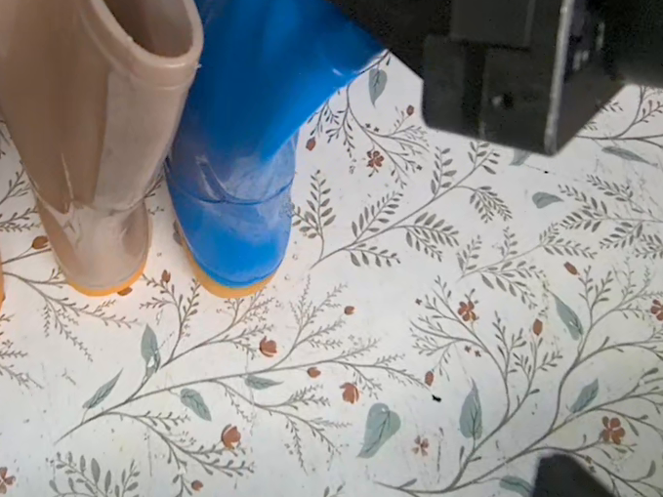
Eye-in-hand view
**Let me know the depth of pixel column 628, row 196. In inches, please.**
20.6 in.

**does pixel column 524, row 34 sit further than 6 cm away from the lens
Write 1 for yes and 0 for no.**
1

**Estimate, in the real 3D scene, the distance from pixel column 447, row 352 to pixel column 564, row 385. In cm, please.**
7.7 cm.

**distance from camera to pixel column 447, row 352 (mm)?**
453 mm.

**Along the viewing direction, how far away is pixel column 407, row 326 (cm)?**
45.1 cm.

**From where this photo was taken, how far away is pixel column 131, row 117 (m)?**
0.195 m.

